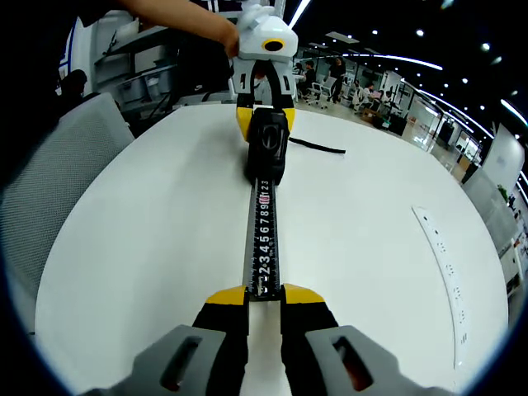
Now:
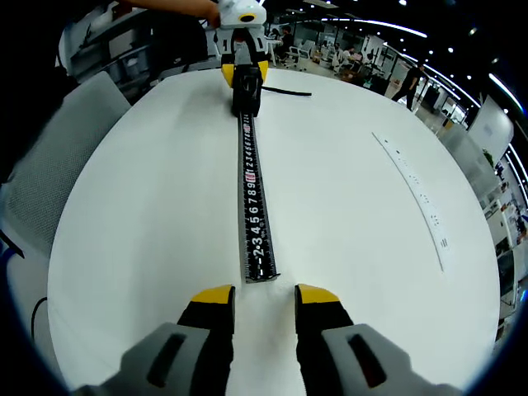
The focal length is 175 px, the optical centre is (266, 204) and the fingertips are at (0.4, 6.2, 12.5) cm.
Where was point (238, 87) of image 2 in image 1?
[256, 141]
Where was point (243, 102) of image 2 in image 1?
[261, 164]
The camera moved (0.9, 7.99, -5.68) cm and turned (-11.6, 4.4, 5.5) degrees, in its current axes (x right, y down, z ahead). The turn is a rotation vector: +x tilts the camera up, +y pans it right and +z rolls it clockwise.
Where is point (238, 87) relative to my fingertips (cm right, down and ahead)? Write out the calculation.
In image 1: (256, 141)
Lens distortion: too large to triangulate
Depth by eye ≈ 22.6 cm
Right of the camera ≈ -4.3 cm
Down from the camera ≈ -18.3 cm
Offset = (right, down, depth) - fingertips = (-4.3, -18.3, 22.6) - (0.4, 6.2, 12.5) = (-4.7, -24.5, 10.1) cm
Between the fingers? no
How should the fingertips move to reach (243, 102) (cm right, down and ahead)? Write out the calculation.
In image 1: (261, 164)
Lens distortion: too large to triangulate
Depth by eye ≈ 24.0 cm
Right of the camera ≈ -3.6 cm
Down from the camera ≈ -16.0 cm
Offset = (right, down, depth) - fingertips = (-3.6, -16.0, 24.0) - (0.4, 6.2, 12.5) = (-4.0, -22.2, 11.5) cm
Between the fingers? no
